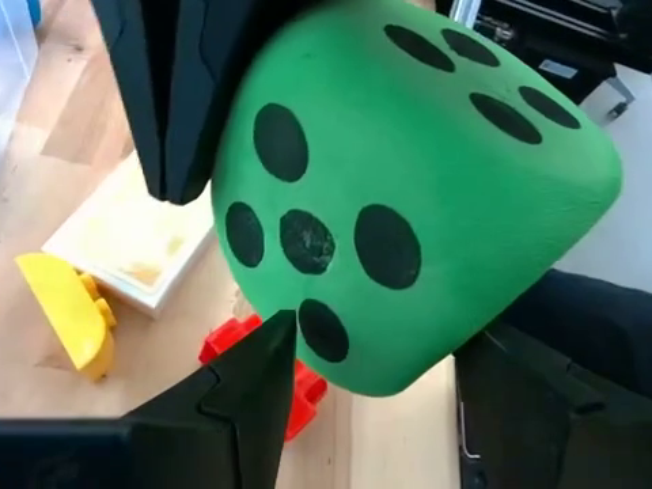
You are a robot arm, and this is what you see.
Operator: If the yellow block at (76, 306) were moved to the other side of the green die at (423, 204), which way would it travel in the picture, right or left?
Robot: right
Operator: Asked which side of the yellow block at (76, 306) the green die at (423, 204) is on, which answer would be the truth, left or right?
Robot: right
Operator: Would the lens need a shorter focus distance for the green die at (423, 204) than for the yellow block at (76, 306)?
Robot: yes
Operator: Which of the green die at (423, 204) or the yellow block at (76, 306) would a ball rolled straight from the camera at constant speed take longer to hit, if aimed at each in turn?
Robot: the yellow block
